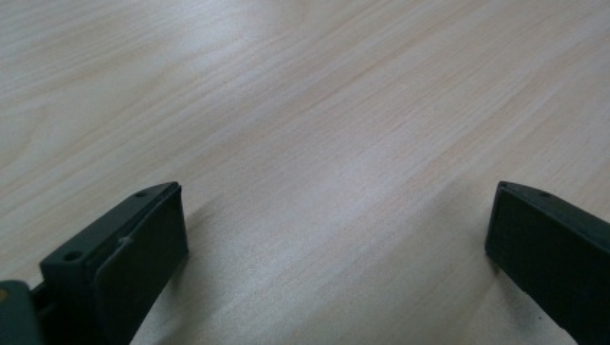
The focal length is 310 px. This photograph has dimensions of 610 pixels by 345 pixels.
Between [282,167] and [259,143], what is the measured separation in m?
0.01

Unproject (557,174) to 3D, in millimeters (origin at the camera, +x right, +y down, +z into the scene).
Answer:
(90, 1, 110)

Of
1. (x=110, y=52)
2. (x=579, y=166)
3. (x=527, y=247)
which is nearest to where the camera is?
(x=527, y=247)

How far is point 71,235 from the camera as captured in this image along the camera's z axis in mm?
104

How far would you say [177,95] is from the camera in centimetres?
12.9

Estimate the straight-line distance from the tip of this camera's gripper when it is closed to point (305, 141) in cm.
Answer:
2.2

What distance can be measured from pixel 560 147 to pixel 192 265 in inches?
5.41

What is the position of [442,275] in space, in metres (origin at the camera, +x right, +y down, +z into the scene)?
(0.042, 0.032, 0.096)

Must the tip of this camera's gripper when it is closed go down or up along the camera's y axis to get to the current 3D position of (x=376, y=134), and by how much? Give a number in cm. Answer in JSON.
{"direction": "up", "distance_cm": 2.2}

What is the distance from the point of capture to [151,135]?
0.12 meters

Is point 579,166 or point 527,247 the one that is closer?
point 527,247

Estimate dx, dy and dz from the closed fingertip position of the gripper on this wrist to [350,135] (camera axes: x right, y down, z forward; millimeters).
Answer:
(8, -21, 5)

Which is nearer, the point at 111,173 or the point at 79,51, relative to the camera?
the point at 111,173

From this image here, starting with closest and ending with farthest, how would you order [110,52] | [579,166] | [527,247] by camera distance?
1. [527,247]
2. [579,166]
3. [110,52]

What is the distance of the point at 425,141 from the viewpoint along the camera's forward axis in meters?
0.12

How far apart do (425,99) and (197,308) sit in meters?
0.11

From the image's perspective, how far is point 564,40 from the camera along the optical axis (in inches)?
5.53

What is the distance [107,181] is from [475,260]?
13.0 cm

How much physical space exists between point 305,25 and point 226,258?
0.361 ft

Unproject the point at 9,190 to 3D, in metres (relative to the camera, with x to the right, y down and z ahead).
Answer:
(-0.107, 0.006, 0.112)

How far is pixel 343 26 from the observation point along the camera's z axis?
0.476ft

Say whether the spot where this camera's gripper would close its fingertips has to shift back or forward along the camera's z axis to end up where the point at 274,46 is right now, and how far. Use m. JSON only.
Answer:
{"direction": "forward", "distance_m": 0.027}

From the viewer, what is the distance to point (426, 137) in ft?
0.39

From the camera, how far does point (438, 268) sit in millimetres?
97

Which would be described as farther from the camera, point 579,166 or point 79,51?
point 79,51

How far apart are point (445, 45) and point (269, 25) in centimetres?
8.1

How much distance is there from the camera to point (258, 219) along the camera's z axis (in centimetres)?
10.5
